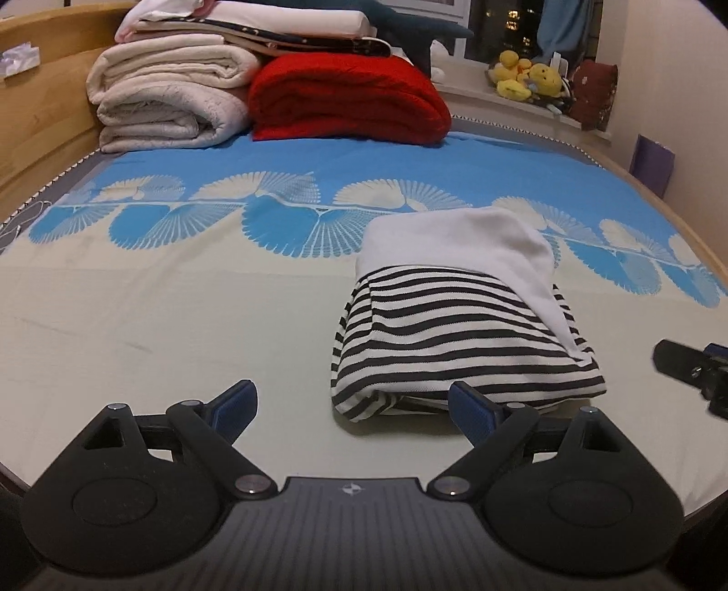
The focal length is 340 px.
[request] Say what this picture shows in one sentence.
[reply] A black two-fingered gripper faces a bundle of white and striped fabric on a bed, with folded blankets piled at the far end.
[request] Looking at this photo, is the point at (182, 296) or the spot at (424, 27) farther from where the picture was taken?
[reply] The spot at (424, 27).
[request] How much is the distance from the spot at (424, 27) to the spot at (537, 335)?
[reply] Roughly 1012 millimetres.
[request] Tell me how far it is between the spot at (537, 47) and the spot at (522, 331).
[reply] Roughly 2184 millimetres.
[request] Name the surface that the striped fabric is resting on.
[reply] It is resting on a bed with a cream and blue patterned cover.
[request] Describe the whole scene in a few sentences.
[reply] A bundle of white and black-and-white striped fabric sits on a bed covered in a cream and blue sheet with a fan-like pattern. Behind it are folded blankets, including a bright red one and some pale ones, with yellow plush toys on a ledge to the right near a window. Black gripper fingers reach in from the bottom of the picture, and part of another dark device shows at the right edge.
